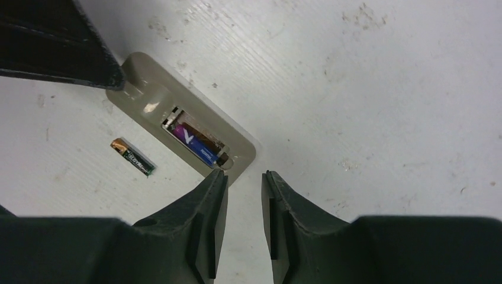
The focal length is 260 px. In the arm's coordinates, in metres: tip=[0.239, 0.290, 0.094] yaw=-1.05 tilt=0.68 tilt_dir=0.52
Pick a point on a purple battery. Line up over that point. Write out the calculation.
Purple battery: pixel (182, 133)
Where the gripper would land: (244, 148)
Error right in the picture ~ -0.051 m
Error up in the picture ~ 0.012 m
Picture right, in the arm's axes = (cos(yaw), sin(yaw)) = (cos(-1.05), sin(-1.05)) = (0.498, -0.867)
Picture up, in the arm's axes = (-sin(yaw), cos(yaw)) = (0.867, 0.498)
Move = error right * picture right + error up * picture up = -0.051 * (0.498, -0.867) + 0.012 * (0.867, 0.498) = (-0.015, 0.050) m
Target = tip + move = (0.239, 0.290) + (-0.015, 0.050) = (0.224, 0.340) m
Distance to move = sqrt((-0.015)**2 + 0.050**2) = 0.052 m
Lined up already (within 0.02 m)? 0.052 >= 0.02, so no
